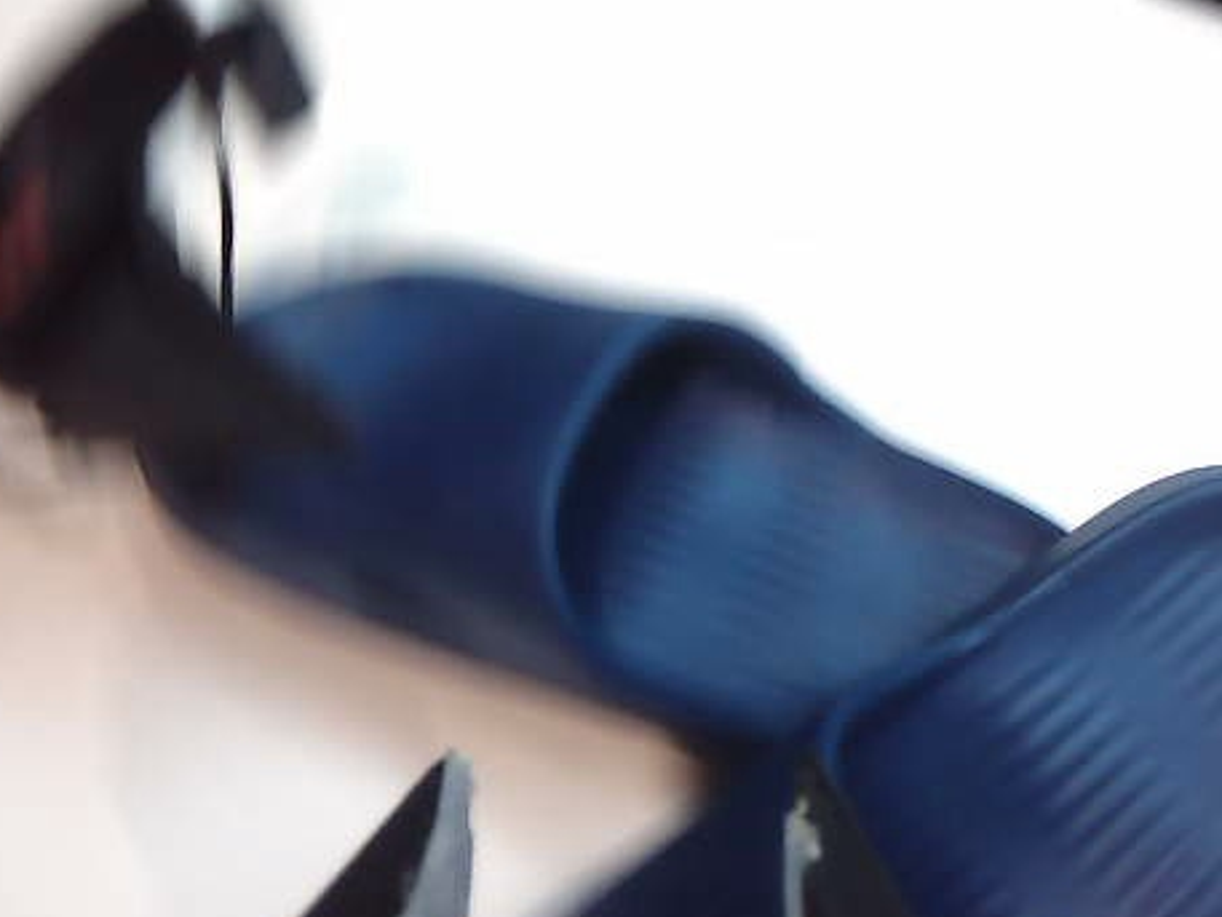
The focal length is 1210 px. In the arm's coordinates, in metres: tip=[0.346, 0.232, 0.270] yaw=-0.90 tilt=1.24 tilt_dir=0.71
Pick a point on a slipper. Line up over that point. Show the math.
Slipper: pixel (602, 501)
Going straight down, the gripper lands: below the picture
Offset right in the picture ≈ -0.055 m
Offset up in the picture ≈ 0.135 m
Picture right, in the arm's axes = (cos(yaw), sin(yaw)) = (cos(-0.90), sin(-0.90)) = (0.622, -0.783)
Picture up, in the arm's axes = (-sin(yaw), cos(yaw)) = (0.783, 0.622)
Move = offset right · picture right + offset up · picture up = -0.055 · (0.622, -0.783) + 0.135 · (0.783, 0.622) = (0.071, 0.127) m
Goal = tip + move = (0.346, 0.232) + (0.071, 0.127) = (0.417, 0.359) m
Distance to move = √(0.071² + 0.127²) = 0.145 m
Lined up before the move (within 0.02 m)? 0.145 ≥ 0.02, so no
